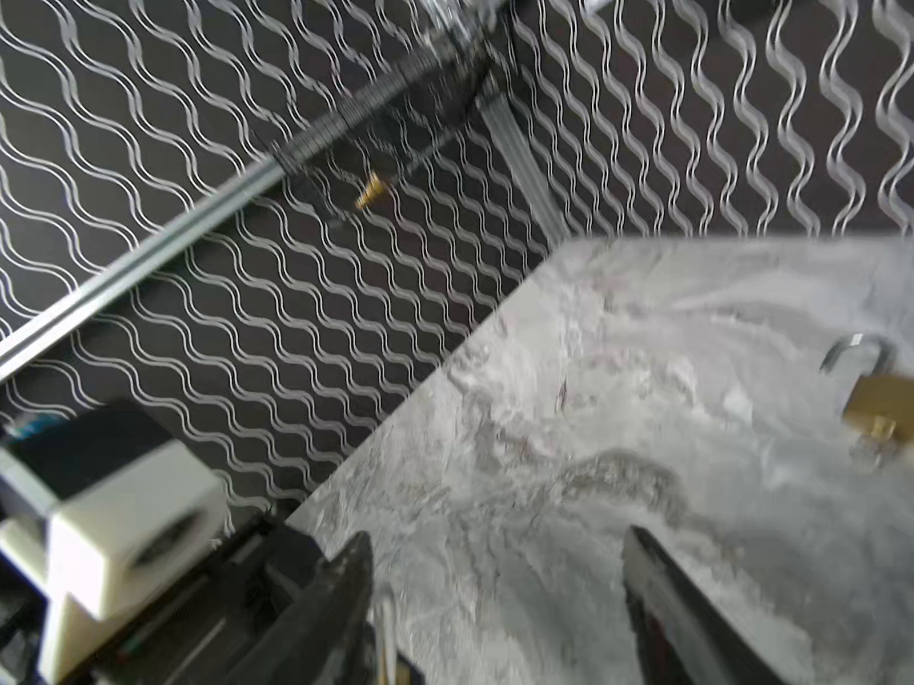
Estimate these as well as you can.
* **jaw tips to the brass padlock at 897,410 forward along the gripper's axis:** 14 cm
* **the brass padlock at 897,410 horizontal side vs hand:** right
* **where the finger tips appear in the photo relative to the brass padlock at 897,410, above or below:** below
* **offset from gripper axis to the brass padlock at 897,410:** right: 27 cm and down: 7 cm
